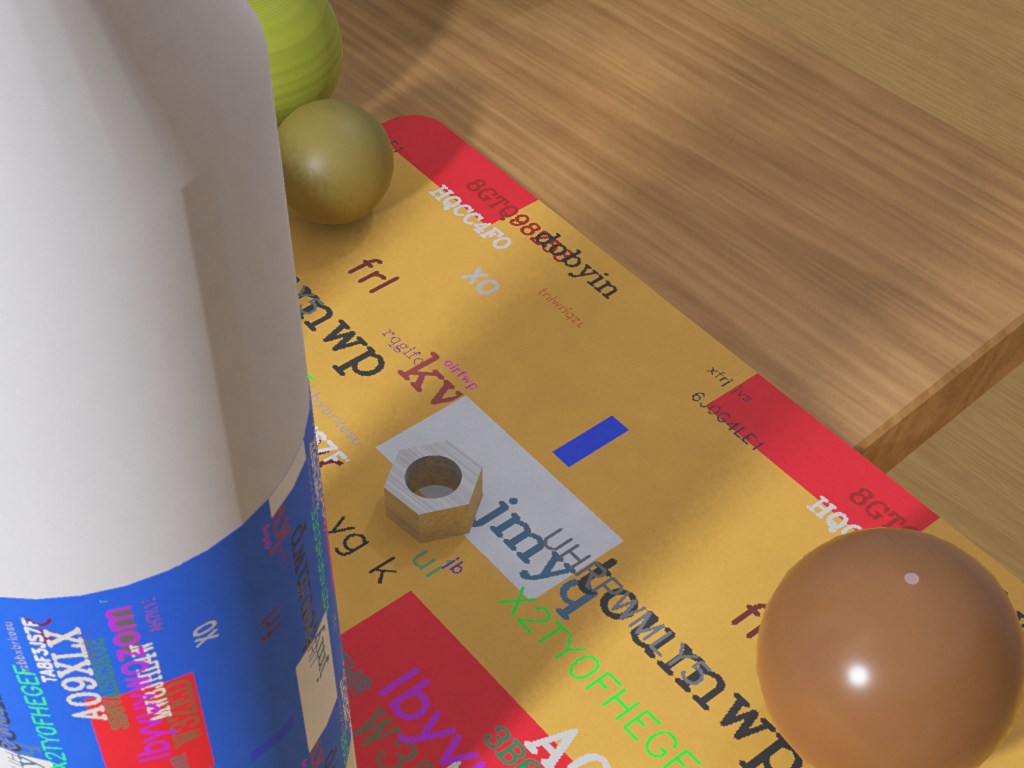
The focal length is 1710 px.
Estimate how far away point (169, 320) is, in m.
0.262
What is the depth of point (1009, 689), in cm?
40.7
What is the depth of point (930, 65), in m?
2.243
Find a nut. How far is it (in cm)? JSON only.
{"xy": [429, 472], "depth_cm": 51.0}
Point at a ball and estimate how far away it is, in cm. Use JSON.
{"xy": [334, 161], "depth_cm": 56.7}
